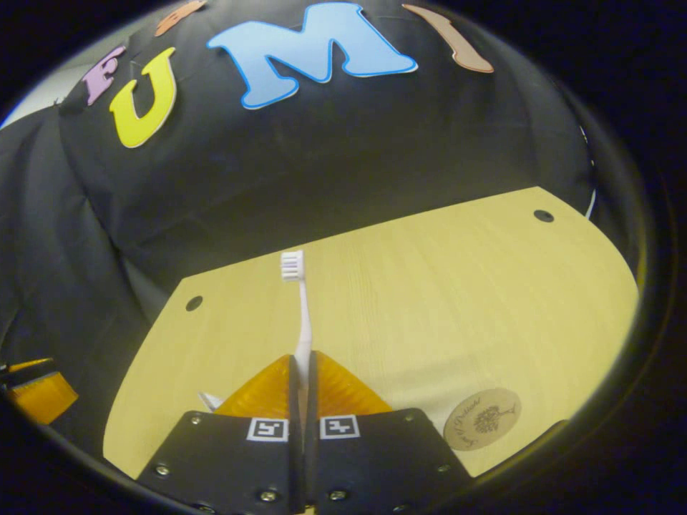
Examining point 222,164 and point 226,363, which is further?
point 222,164

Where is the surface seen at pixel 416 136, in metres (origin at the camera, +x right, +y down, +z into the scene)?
(0.163, -0.281, 0.415)

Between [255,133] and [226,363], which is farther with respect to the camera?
[255,133]

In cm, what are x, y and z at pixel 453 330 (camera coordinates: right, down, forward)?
(14.4, 9.8, 26.3)

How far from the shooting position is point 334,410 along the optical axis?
0.079 m

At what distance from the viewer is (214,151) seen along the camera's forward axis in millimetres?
411

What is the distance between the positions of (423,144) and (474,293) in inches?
13.58

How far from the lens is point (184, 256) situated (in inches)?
23.89

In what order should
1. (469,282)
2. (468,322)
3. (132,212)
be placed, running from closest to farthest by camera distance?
(468,322), (469,282), (132,212)

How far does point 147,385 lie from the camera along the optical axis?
32.7cm

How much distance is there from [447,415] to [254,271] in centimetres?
55.3

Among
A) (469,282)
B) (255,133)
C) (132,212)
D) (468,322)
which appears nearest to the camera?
(468,322)

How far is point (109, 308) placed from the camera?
0.563 meters

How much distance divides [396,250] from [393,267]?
0.052 metres

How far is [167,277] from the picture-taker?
0.645m

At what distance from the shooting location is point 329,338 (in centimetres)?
32.6

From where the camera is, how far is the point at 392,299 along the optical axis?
1.164 ft

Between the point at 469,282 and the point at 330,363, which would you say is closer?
the point at 330,363

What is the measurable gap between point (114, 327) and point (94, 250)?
410 millimetres

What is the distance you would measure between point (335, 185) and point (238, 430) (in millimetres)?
504

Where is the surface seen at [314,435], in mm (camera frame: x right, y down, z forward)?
(-6, 68, 58)

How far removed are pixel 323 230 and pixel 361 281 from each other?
0.217 metres

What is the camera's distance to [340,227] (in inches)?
22.51
